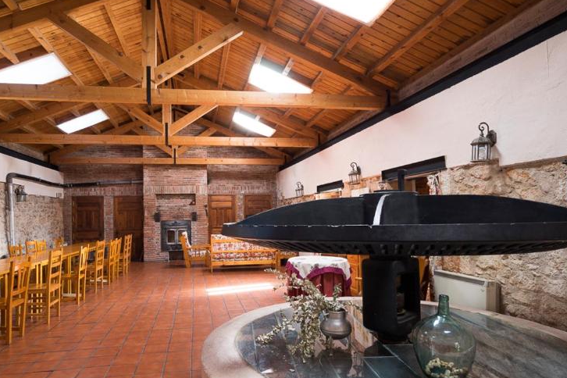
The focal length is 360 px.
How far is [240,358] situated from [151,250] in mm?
9622

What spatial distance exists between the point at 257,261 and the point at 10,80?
588cm

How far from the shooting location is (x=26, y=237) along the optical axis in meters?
8.58

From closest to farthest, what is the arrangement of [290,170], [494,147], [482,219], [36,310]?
[482,219], [494,147], [36,310], [290,170]

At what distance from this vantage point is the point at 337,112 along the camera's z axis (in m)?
7.47

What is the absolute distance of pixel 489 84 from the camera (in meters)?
3.89

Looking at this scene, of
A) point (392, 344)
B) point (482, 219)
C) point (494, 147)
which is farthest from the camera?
point (494, 147)

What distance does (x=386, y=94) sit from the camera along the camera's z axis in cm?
572

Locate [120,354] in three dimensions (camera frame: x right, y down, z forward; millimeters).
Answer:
(-1587, 1609, 3344)

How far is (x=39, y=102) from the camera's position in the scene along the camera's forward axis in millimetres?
7506

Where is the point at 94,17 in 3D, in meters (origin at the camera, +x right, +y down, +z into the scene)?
(-3.09, -2.77, 5.82)

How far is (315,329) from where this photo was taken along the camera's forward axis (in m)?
2.12

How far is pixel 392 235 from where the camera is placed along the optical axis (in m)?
1.11

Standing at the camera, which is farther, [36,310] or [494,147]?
[36,310]

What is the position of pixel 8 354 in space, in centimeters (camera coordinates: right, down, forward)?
(-271, 163, 332)

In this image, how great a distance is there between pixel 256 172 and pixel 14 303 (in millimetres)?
8905

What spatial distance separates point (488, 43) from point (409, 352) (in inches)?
136

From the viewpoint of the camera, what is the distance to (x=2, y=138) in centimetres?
727

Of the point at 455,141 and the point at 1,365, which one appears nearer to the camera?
the point at 1,365

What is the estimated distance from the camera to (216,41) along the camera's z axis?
5314 millimetres

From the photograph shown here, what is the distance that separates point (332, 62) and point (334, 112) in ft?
6.34

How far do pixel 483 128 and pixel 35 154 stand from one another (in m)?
10.6

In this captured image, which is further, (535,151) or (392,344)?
(535,151)
